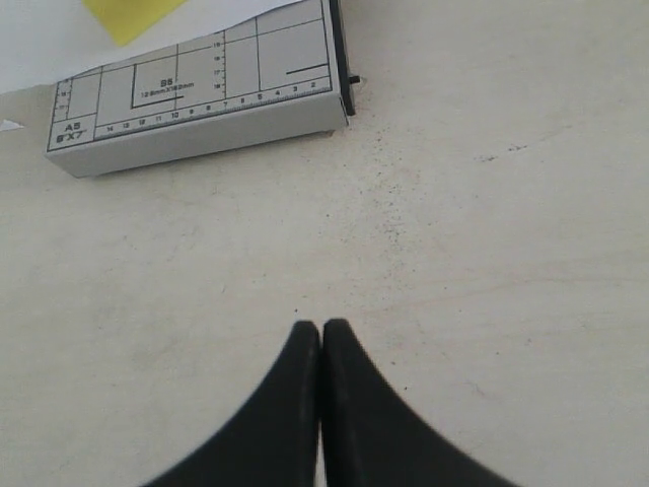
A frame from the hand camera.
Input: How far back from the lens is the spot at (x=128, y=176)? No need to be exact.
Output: 323mm
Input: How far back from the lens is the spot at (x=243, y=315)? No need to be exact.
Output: 268mm
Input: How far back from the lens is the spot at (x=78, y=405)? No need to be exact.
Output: 271mm
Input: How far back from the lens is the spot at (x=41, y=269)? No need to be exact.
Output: 312mm
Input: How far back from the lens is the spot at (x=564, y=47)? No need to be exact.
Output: 284mm
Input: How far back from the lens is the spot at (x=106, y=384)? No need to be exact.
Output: 272mm
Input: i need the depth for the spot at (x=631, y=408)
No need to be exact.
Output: 212mm
